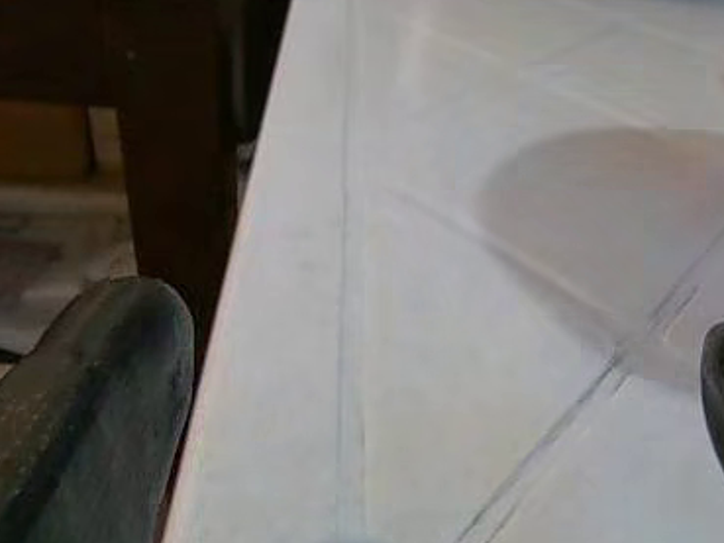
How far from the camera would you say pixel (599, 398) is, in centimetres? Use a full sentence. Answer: The distance from the camera to pixel (599, 398) is 17.0 centimetres.
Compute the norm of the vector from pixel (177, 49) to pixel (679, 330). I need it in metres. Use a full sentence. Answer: From pixel (177, 49) to pixel (679, 330) it is 0.347 metres.
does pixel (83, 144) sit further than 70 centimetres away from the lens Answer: Yes.
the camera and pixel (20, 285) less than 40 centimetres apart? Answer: No.
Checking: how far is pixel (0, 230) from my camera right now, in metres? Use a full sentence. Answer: The z-distance from the camera to pixel (0, 230) is 1.000 metres.
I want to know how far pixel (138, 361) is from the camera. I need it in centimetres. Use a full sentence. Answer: Pixel (138, 361) has a depth from the camera of 8.3 centimetres.
